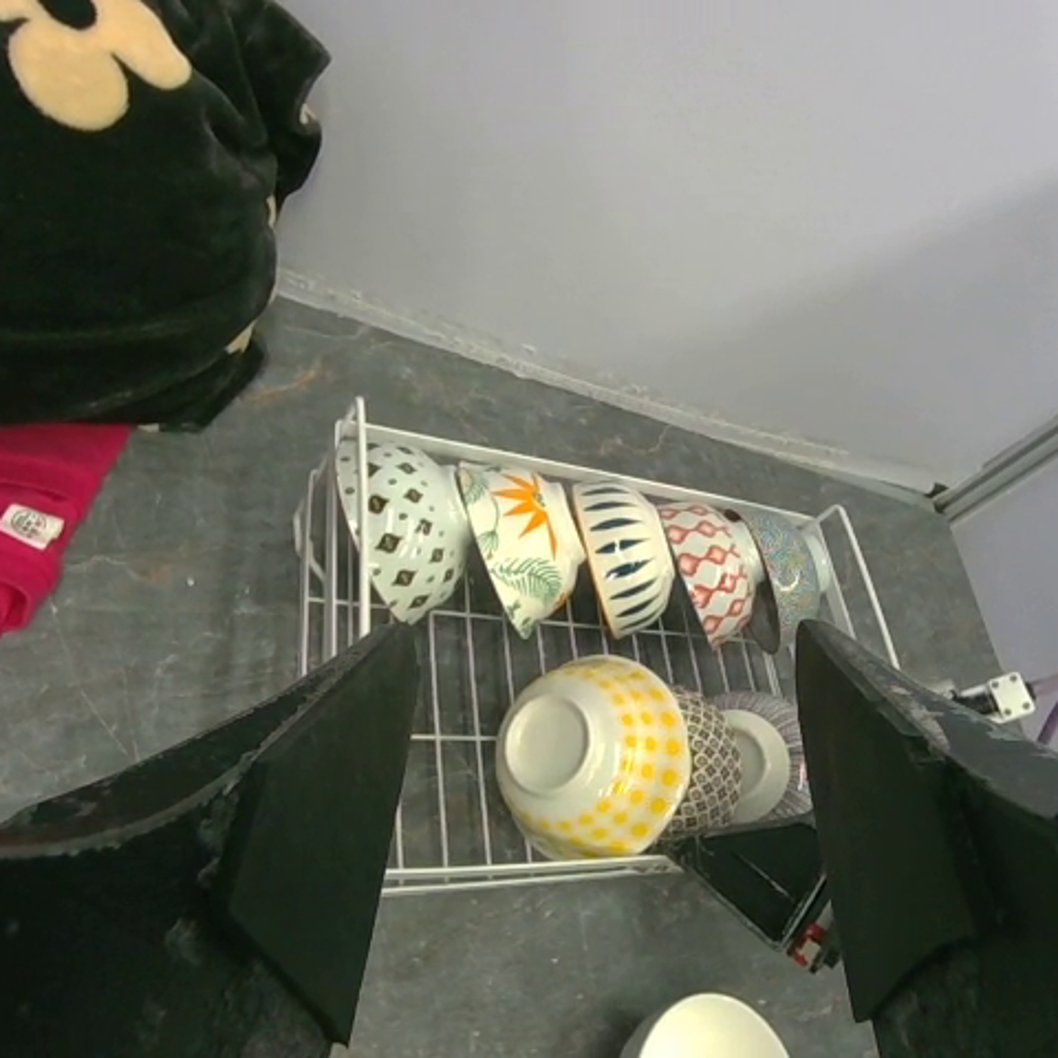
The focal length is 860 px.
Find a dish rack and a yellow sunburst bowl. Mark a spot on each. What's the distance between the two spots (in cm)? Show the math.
Dish rack: pixel (457, 838), depth ≈ 53.2 cm
Yellow sunburst bowl: pixel (594, 748), depth ≈ 44.7 cm
Difference in the image plane ≈ 11.7 cm
Depth difference = 53.2 − 44.7 = 8.5 cm
Straight-line distance = √(difference in the image plane² + depth difference²) = √(11.7² + 8.5²) = 14.5 cm
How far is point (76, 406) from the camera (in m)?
0.477
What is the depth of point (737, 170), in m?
0.636
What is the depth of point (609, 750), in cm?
45.1
